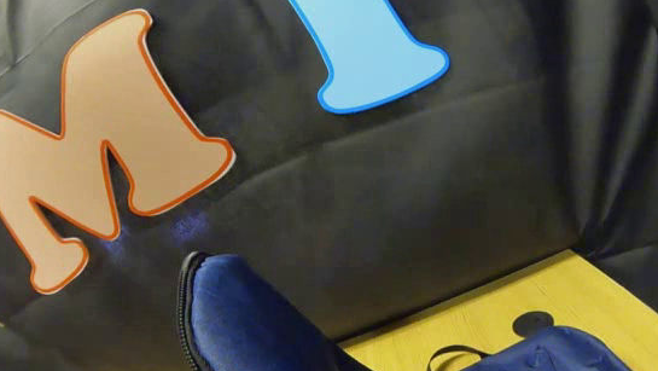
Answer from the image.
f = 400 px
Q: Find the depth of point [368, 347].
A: 475 millimeters
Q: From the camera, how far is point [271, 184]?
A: 434 millimeters
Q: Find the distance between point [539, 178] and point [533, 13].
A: 250 millimeters
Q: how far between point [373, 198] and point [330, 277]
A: 124 millimeters
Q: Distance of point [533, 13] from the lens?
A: 396 millimeters
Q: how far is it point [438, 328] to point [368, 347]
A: 102 millimeters
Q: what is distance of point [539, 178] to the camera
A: 447 millimeters
